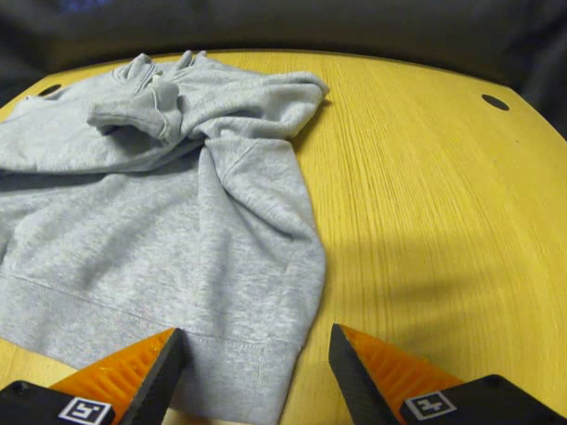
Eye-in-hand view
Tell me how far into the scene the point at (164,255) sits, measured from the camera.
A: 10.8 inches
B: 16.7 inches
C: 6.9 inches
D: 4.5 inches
C
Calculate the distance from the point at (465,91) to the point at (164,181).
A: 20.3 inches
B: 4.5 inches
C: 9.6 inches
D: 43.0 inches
A
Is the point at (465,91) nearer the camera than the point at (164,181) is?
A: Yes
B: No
B
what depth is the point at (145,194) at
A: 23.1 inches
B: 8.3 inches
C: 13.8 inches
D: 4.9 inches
B
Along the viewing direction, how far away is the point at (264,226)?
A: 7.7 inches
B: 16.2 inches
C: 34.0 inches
A
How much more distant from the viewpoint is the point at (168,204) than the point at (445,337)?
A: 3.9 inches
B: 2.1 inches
B
